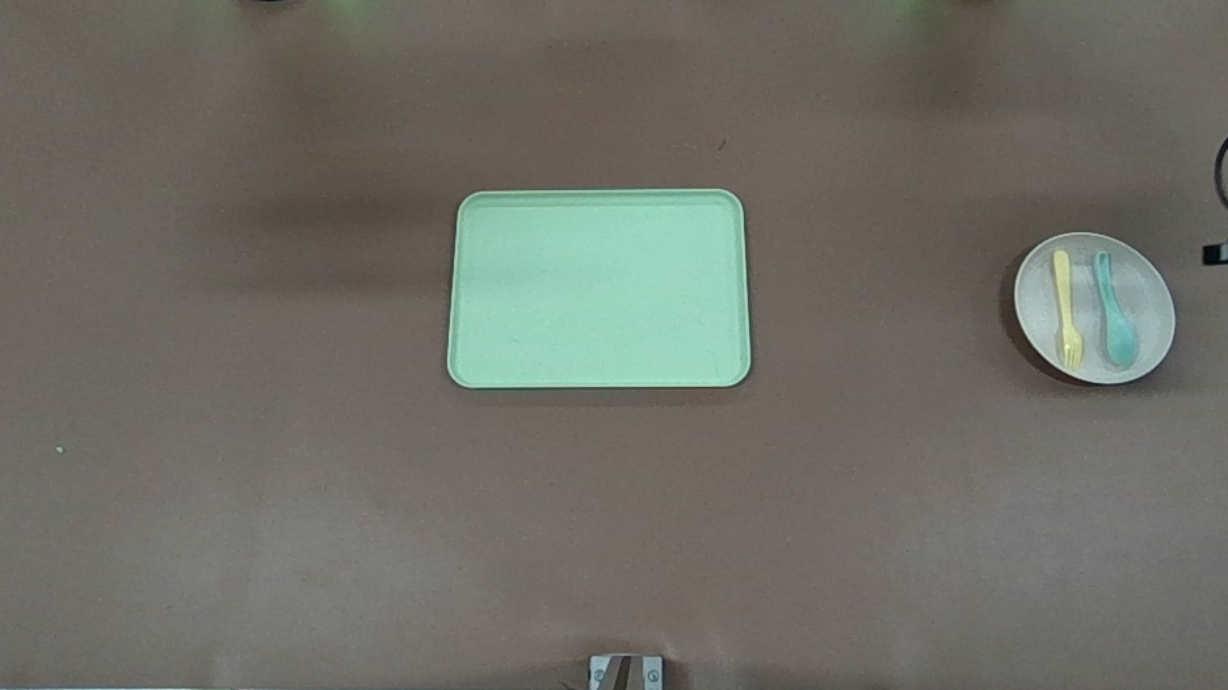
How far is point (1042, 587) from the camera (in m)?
0.995
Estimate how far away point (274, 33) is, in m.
1.286
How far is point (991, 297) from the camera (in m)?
1.121
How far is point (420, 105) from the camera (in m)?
1.236
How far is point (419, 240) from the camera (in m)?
1.164
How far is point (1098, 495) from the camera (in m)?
1.029
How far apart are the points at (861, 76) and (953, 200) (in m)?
0.221
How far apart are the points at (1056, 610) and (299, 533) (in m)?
0.883
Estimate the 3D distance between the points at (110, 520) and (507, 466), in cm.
47.9
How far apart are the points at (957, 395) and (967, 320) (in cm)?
10.1
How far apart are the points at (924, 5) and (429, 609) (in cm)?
106.8
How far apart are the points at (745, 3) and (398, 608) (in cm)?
94.8
